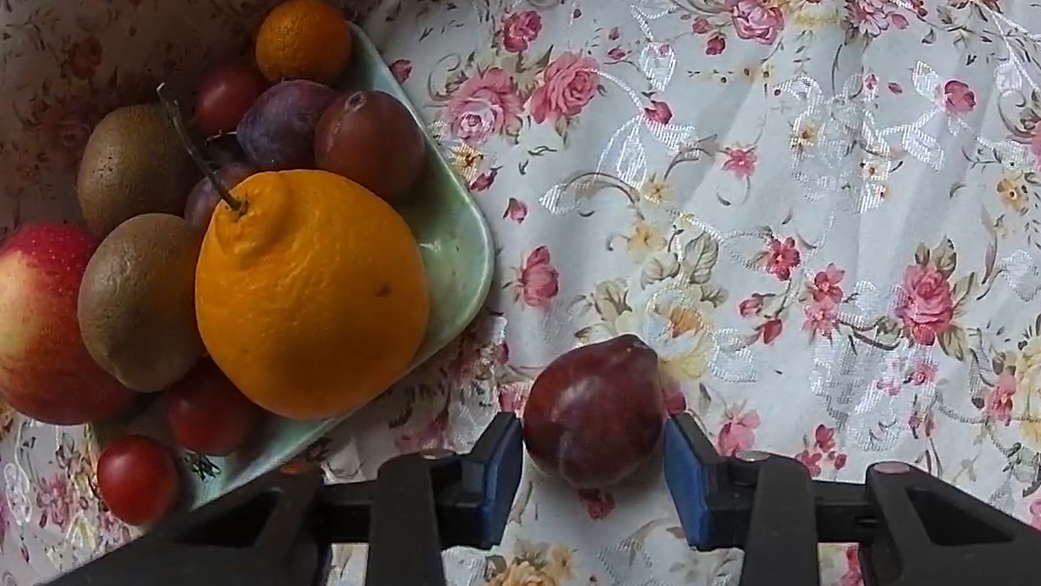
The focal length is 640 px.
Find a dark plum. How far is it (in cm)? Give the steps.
Pixel: (595, 407)
Edge pixels: (583, 346), (602, 487)
Apparent size = sqrt((602 - 583)**2 + (487 - 346)**2) = 142 px
Real size ~ 3.7 cm
Distance = focal length * real size / apparent size = 640 * 3.7 / 142 = 16.7 cm
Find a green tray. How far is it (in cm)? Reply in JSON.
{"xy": [448, 225], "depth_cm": 19.7}
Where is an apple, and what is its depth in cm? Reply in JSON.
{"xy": [59, 365], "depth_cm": 15.1}
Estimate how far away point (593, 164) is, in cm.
20.0
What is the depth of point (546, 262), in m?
0.190
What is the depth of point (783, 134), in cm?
19.1
